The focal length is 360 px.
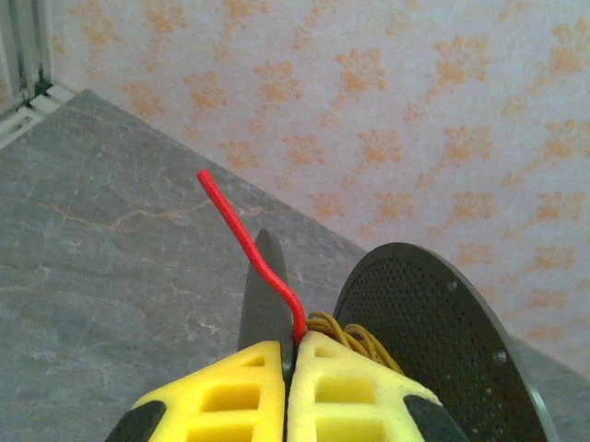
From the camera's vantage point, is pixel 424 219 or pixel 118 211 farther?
pixel 424 219

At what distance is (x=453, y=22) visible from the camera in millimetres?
322

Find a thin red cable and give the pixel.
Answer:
(250, 241)

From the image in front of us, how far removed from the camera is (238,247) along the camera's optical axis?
0.463 metres

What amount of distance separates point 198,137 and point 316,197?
0.183 meters

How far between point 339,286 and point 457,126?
250mm

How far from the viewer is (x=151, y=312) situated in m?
0.375

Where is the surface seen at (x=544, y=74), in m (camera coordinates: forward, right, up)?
(0.332, 0.235, 0.137)

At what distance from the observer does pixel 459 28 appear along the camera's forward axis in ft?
1.063

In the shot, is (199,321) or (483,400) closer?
(483,400)

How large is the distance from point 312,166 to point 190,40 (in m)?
0.207

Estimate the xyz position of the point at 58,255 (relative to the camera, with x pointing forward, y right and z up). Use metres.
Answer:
(0.363, -0.235, -0.034)

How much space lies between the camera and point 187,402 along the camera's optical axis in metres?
0.062

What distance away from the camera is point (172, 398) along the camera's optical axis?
2.51 inches

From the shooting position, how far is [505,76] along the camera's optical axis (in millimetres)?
342

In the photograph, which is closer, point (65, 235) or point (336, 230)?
point (65, 235)

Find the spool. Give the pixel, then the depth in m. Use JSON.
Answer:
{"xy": [433, 322], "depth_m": 0.145}

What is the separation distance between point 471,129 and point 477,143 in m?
0.020

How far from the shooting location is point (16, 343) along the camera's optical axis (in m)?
0.312
